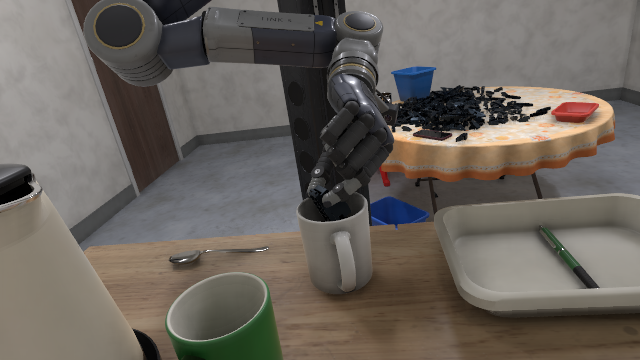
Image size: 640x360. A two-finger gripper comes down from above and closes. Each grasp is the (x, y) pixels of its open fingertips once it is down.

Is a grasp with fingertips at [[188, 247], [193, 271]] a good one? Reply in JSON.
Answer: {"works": true}

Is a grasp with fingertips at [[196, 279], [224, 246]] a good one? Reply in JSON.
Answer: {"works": false, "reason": "slips"}

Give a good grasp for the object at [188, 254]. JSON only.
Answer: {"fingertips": [[187, 248], [189, 272]]}

